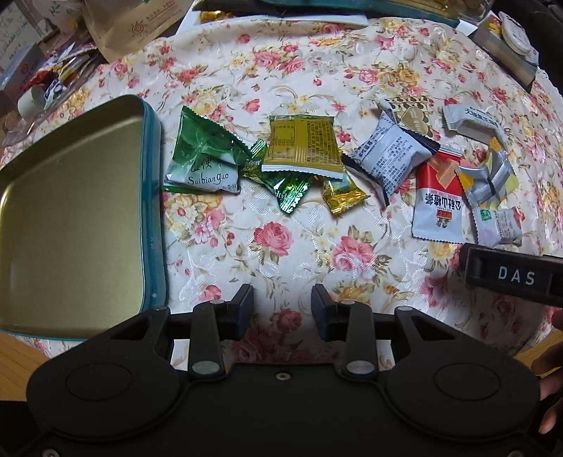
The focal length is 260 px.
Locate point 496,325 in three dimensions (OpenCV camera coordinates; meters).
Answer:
(0.174, 0.079, 0.152)

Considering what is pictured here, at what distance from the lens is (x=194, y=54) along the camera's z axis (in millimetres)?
228

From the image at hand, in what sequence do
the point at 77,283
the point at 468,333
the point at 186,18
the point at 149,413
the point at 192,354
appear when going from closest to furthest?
the point at 149,413, the point at 192,354, the point at 468,333, the point at 77,283, the point at 186,18

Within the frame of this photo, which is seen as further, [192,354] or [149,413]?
[192,354]

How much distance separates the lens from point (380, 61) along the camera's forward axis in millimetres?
222

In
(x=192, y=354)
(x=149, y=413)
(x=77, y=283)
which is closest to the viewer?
(x=149, y=413)

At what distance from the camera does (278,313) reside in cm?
16.6

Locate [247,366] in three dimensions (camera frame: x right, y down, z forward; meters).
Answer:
(-0.009, 0.036, 0.062)

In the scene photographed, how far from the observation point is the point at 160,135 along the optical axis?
198mm

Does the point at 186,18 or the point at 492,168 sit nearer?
the point at 492,168

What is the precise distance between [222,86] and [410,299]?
24.3cm

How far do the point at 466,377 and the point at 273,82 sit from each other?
25.1 cm

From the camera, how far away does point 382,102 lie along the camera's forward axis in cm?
18.6

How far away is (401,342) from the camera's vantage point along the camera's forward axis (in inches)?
2.98

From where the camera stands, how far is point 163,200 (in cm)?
19.2

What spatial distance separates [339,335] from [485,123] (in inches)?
8.99

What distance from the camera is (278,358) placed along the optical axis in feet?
0.52

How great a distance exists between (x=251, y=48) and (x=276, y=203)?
187 millimetres

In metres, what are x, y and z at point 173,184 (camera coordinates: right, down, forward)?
(-0.084, -0.034, 0.186)

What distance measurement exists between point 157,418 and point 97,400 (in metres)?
0.02

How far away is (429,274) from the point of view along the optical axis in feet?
0.55

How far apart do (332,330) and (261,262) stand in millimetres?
87

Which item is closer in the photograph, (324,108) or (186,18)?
(324,108)
